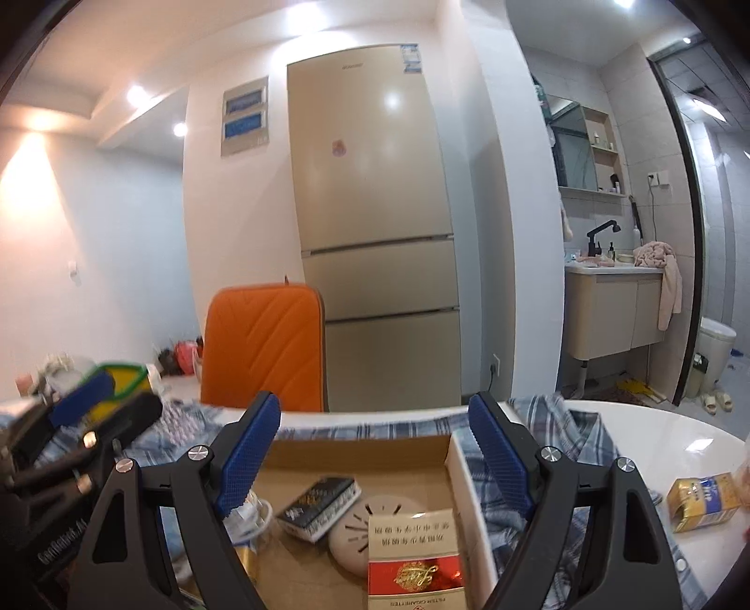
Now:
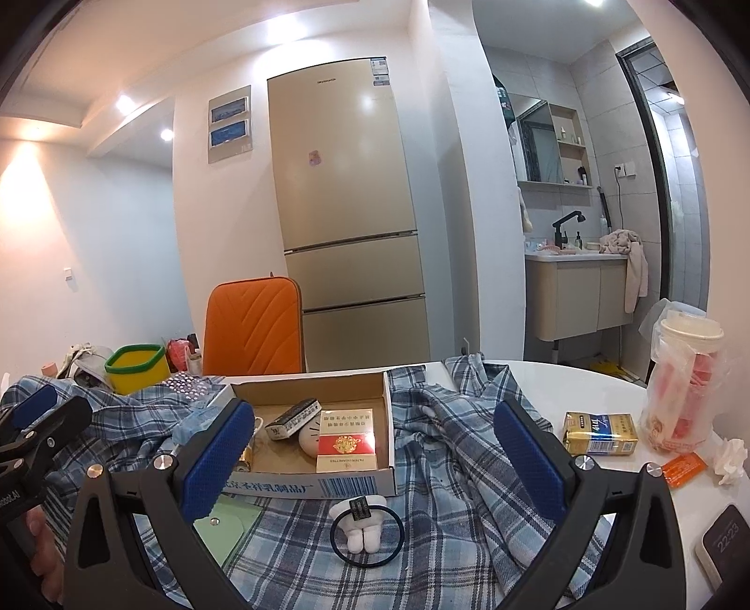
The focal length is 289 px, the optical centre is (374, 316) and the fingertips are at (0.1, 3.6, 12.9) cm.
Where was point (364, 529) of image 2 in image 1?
out of view
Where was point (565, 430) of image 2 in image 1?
[678, 504]
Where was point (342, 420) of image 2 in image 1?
[406, 533]
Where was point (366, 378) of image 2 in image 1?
[426, 442]
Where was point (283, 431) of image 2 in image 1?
[305, 534]
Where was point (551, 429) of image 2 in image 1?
[661, 504]
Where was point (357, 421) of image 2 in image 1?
[431, 533]
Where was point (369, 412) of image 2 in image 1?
[448, 517]
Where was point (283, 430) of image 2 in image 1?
[305, 532]
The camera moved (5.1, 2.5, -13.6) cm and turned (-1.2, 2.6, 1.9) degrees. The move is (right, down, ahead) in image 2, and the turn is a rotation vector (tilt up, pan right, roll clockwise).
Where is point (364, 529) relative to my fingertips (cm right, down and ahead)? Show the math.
Same point in image 1: out of view, so can't triangulate
Estimated depth ≈ 17.6 cm
Right of the camera ≈ -0.7 cm
Down from the camera ≈ 16.2 cm
Offset = (right, down, depth) − fingertips = (-0.7, 16.2, 17.6) − (0.1, 3.6, 12.9) = (-0.8, 12.6, 4.7) cm
Between the fingers? no
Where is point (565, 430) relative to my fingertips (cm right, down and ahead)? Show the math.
Same point in image 1: (678, 504)
Lens distortion: too large to triangulate
Estimated depth ≈ 23.8 cm
Right of the camera ≈ 20.2 cm
Down from the camera ≈ 12.1 cm
Offset = (right, down, depth) − fingertips = (20.2, 12.1, 23.8) − (0.1, 3.6, 12.9) = (20.1, 8.5, 10.9) cm
Between the fingers? no
